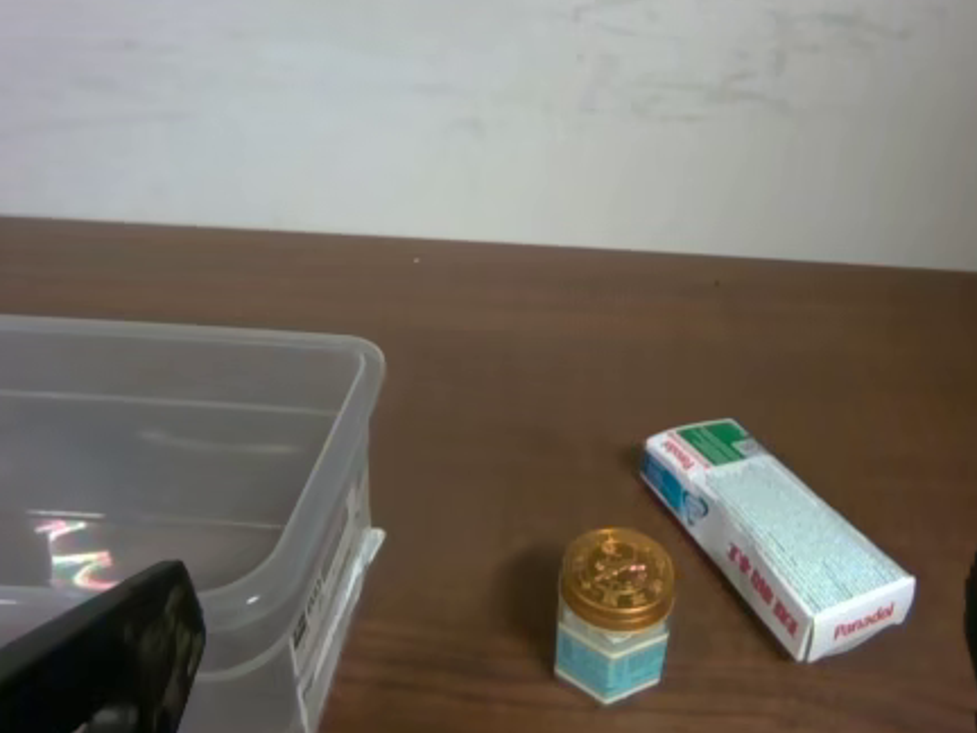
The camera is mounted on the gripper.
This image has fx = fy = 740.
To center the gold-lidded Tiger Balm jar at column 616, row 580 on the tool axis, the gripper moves 0.021 m to the right and 0.108 m down.
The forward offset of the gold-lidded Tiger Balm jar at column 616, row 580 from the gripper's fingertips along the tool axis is 0.120 m.
